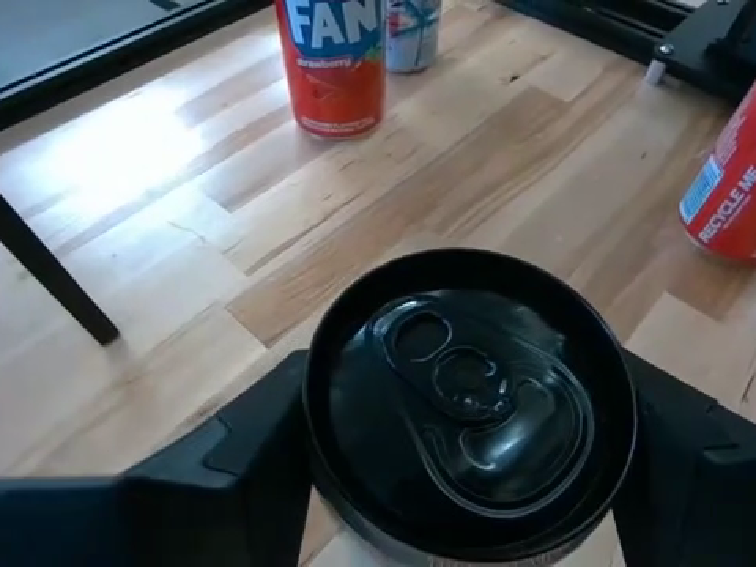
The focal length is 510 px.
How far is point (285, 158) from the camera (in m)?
0.345
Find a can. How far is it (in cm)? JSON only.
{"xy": [331, 29], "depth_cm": 28.5}
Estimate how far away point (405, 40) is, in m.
0.378
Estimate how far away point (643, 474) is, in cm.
7.2
